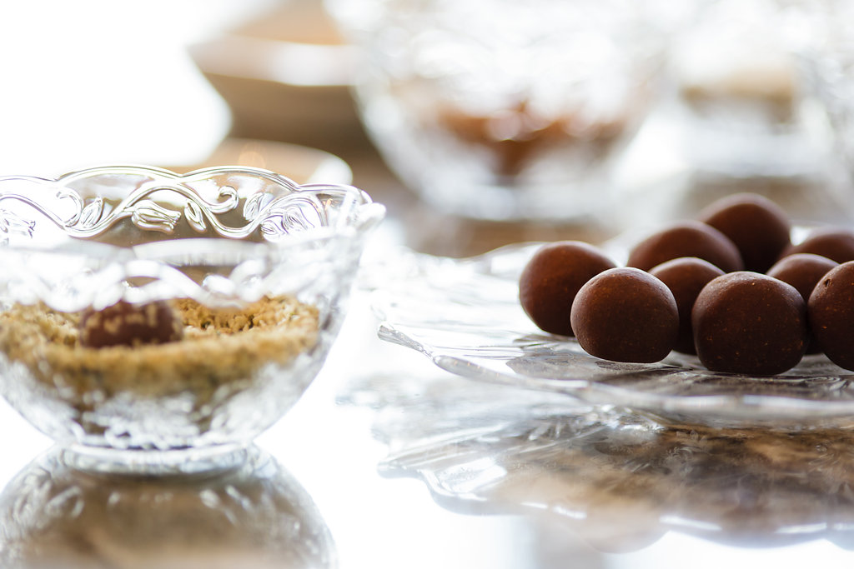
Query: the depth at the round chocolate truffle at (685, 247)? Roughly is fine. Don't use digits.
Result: four hundred thirty-six millimetres
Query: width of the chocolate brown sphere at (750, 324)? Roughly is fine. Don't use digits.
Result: twenty-seven millimetres
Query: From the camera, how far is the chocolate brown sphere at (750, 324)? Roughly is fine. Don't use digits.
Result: three hundred eighty millimetres
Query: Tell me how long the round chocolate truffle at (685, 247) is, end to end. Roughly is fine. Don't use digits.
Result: twenty-nine millimetres
